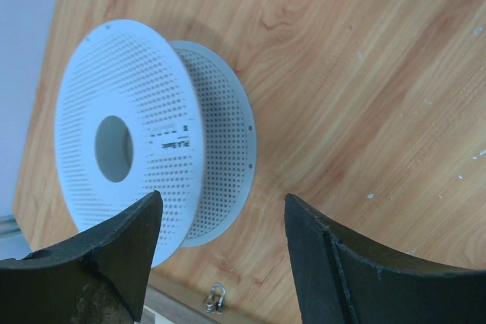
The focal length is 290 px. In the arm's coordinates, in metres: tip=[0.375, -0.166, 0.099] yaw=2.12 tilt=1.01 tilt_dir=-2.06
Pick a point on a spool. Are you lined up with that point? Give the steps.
Spool: at (155, 127)
Spot straight below the gripper: (295, 182)
Offset right in the image ≈ -0.073 m
Offset up in the image ≈ 0.039 m
Image right, in the arm's axes = (cos(yaw), sin(yaw)) = (cos(2.12), sin(2.12)) = (-0.522, 0.853)
Image up, in the arm's axes = (-sin(yaw), cos(yaw)) = (-0.853, -0.522)
Move = offset right × image right + offset up × image up = -0.073 × (-0.522, 0.853) + 0.039 × (-0.853, -0.522) = (0.005, -0.083) m
New position = tip + move = (0.375, -0.166) + (0.005, -0.083) = (0.380, -0.249) m
Length of the move = √(0.005² + (-0.083)²) = 0.083 m
Lined up (within 0.02 m)? 0.083 ≥ 0.02, so no
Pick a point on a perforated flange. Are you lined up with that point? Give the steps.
Perforated flange: at (223, 98)
Spot straight below the gripper: (295, 182)
Offset right in the image ≈ -0.062 m
Offset up in the image ≈ 0.066 m
Image right, in the arm's axes = (cos(yaw), sin(yaw)) = (cos(2.12), sin(2.12)) = (-0.522, 0.853)
Image up, in the arm's axes = (-sin(yaw), cos(yaw)) = (-0.853, -0.522)
Move = offset right × image right + offset up × image up = -0.062 × (-0.522, 0.853) + 0.066 × (-0.853, -0.522) = (-0.024, -0.087) m
New position = tip + move = (0.375, -0.166) + (-0.024, -0.087) = (0.351, -0.253) m
Length of the move = √((-0.024)² + (-0.087)²) = 0.090 m
Lined up (within 0.02 m)? 0.090 ≥ 0.02, so no
